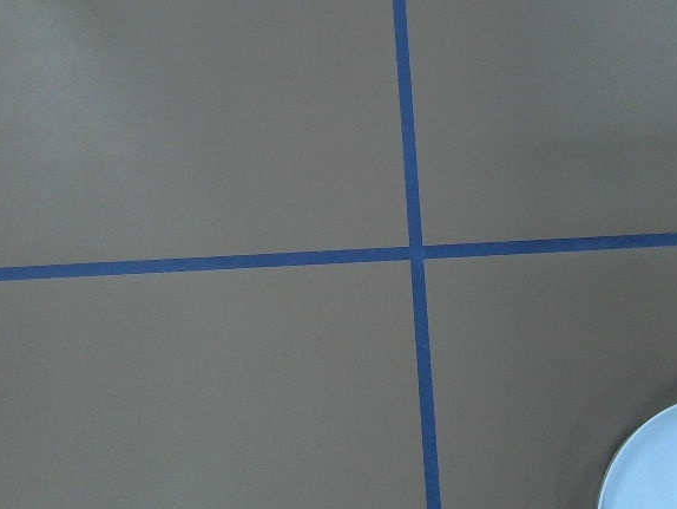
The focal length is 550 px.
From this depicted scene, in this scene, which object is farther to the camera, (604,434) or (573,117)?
(573,117)

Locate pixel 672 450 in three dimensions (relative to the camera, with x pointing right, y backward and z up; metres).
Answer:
(0.230, -0.377, -0.135)

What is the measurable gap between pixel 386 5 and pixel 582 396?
32.8cm

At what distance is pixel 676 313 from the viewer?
0.395 meters

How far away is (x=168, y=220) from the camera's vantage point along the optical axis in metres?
0.413

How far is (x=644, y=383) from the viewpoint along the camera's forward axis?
1.278ft

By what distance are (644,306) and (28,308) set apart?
45.3cm

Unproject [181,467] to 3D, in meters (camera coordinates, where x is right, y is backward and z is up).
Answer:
(-0.113, -0.391, -0.152)

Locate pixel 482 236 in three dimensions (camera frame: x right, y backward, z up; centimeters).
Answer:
(10.7, -40.6, 1.3)

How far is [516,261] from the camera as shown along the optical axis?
403 mm

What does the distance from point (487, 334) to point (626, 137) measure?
18.2 centimetres

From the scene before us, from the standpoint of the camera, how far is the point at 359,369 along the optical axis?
396 millimetres

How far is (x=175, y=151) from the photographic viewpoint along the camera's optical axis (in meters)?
0.419

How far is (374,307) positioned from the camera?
1.317 feet

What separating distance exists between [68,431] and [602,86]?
47.3 centimetres

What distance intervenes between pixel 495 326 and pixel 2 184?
388 millimetres

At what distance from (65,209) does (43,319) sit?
0.276 ft

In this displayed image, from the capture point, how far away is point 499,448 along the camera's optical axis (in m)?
0.387

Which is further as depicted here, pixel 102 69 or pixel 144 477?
pixel 102 69

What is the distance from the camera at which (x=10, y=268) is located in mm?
412
